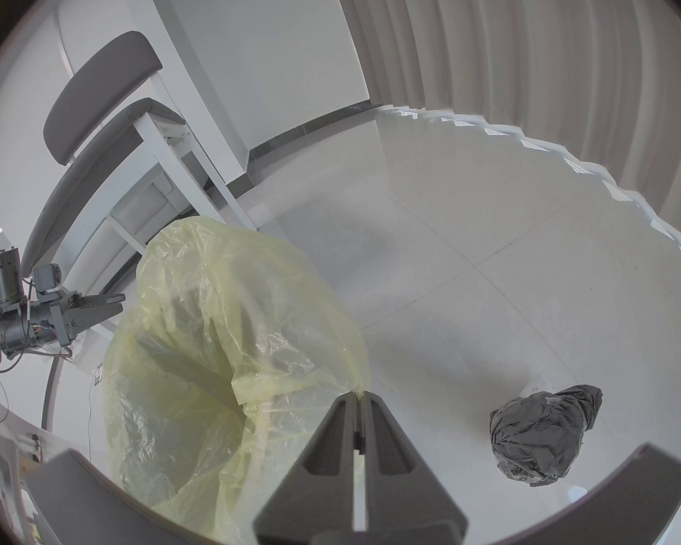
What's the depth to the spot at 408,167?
0.679 m.

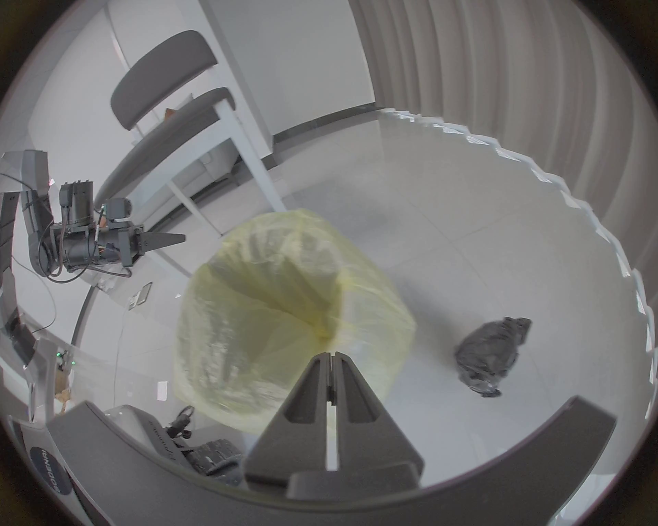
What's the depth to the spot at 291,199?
0.745 m.

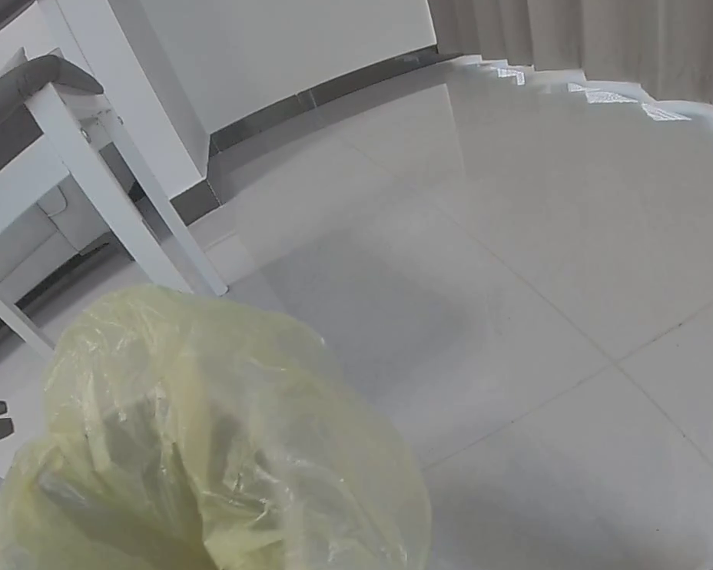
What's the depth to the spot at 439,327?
0.512 m.

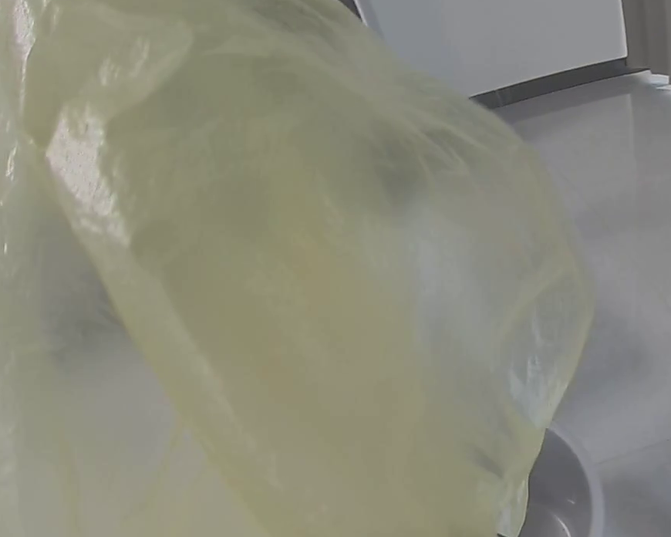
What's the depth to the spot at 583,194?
0.985 m.

